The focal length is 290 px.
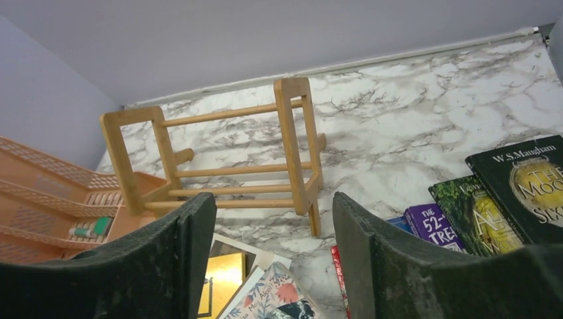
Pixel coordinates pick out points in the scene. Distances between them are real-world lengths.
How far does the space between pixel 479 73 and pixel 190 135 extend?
2.224ft

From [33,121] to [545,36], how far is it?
1207 mm

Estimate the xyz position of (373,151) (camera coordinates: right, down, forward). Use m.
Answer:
(0.176, -0.018, 0.560)

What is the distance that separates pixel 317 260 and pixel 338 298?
69 millimetres

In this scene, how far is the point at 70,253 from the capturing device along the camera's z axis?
71.3cm

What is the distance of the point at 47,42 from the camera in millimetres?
780

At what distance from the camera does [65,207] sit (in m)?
0.699

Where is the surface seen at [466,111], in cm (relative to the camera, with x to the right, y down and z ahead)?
(34.2, -9.3, 53.3)

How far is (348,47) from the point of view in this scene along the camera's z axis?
0.676 m

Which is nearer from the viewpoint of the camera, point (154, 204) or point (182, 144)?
point (154, 204)

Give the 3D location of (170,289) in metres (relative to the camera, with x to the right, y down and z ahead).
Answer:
(-0.036, 0.041, 0.091)

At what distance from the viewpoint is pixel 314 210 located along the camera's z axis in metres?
0.486

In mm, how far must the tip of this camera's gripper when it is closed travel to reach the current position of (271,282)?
276

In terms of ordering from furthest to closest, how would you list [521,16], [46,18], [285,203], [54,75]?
[54,75], [46,18], [521,16], [285,203]

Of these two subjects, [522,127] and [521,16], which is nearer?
[522,127]

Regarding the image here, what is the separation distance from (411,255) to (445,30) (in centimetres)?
69.3

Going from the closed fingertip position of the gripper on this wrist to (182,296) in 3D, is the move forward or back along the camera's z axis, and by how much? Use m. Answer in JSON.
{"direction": "back", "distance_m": 0.049}

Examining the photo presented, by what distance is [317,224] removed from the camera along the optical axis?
49.6cm

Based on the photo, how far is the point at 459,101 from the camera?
54.8cm

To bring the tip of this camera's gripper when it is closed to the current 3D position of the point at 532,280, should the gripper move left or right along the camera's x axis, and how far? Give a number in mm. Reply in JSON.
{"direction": "right", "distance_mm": 34}

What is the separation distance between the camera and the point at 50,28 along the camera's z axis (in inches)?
28.95

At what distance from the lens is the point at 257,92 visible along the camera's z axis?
0.763 m

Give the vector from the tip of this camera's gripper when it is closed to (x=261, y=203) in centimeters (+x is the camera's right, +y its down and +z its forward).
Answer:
(-3.1, 5.2, 33.4)

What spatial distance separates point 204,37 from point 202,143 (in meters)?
0.260

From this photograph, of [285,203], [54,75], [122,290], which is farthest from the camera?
[54,75]

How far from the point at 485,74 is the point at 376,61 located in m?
0.220
